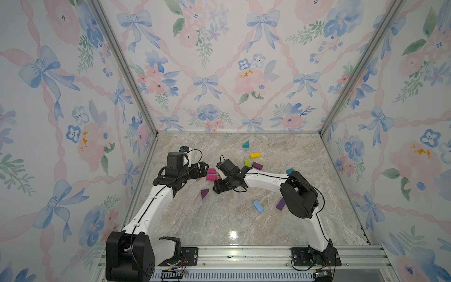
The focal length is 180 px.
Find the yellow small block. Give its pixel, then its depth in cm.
(253, 155), 109.8 cm
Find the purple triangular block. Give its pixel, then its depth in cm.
(204, 192), 94.2 cm
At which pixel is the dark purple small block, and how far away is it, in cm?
(259, 166), 105.8 cm
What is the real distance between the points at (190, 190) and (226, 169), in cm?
30.0
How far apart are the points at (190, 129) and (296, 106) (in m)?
0.733
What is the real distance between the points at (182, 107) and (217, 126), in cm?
26.9
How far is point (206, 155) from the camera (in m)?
1.113
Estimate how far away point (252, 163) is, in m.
1.059
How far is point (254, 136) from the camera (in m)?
1.214
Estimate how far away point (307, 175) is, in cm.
101.9
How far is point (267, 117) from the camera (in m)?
1.182
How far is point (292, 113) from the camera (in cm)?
114.8
